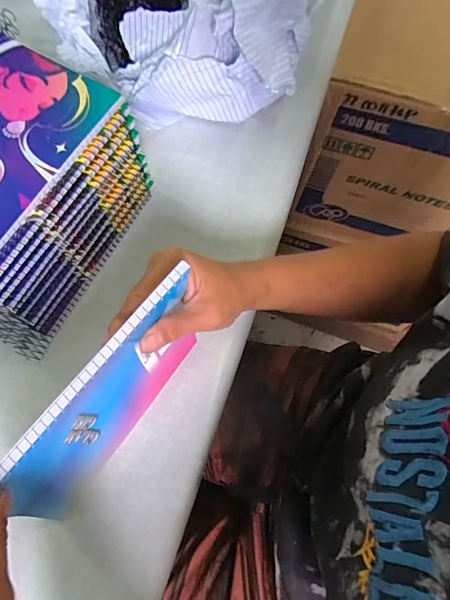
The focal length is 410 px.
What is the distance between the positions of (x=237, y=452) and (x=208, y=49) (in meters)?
0.426

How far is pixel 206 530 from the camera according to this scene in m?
0.461

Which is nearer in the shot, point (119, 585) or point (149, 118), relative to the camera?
point (119, 585)

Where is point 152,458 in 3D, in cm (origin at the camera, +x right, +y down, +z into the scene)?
(-6.5, 14.0, 33.8)

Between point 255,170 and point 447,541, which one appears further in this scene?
point 255,170

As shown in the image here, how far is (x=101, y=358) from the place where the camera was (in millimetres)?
229

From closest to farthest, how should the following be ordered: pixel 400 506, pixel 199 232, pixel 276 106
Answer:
pixel 400 506 < pixel 199 232 < pixel 276 106

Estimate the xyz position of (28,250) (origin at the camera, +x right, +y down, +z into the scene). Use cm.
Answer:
(-15.5, -3.7, 31.0)

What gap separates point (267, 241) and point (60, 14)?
0.336 meters

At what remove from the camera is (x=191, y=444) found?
1.141ft

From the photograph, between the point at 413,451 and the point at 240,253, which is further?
the point at 240,253

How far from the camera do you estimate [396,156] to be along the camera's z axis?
648 millimetres

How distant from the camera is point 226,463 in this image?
0.473 meters

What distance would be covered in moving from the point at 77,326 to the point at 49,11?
35.4cm

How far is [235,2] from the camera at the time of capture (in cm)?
40.1

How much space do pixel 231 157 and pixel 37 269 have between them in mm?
247

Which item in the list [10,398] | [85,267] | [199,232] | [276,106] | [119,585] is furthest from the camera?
[276,106]

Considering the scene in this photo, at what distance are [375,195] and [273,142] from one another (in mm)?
308

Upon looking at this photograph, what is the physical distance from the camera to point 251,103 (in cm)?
47.3

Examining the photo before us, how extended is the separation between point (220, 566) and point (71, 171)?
1.414 feet

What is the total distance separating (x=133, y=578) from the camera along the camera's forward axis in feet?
0.982

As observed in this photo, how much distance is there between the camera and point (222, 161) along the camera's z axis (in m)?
0.469

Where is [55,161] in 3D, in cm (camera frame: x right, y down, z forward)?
(-13.5, -10.6, 32.3)
